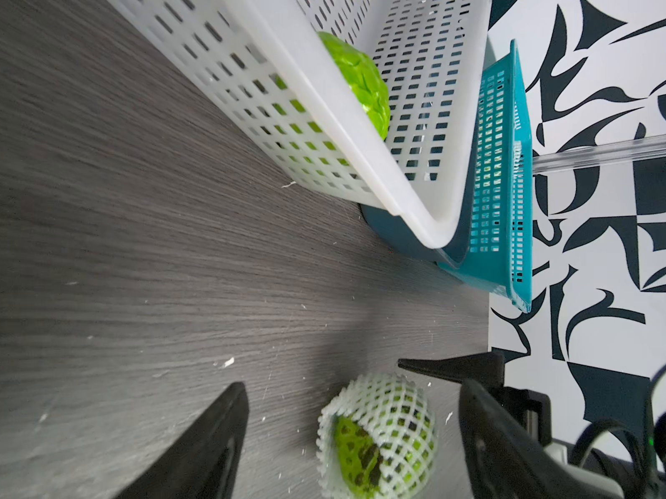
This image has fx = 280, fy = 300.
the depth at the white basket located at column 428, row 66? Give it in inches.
I'd estimate 8.9 inches.
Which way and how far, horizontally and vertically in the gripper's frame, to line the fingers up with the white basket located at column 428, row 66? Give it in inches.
Go 2.6 inches right and 4.1 inches up.
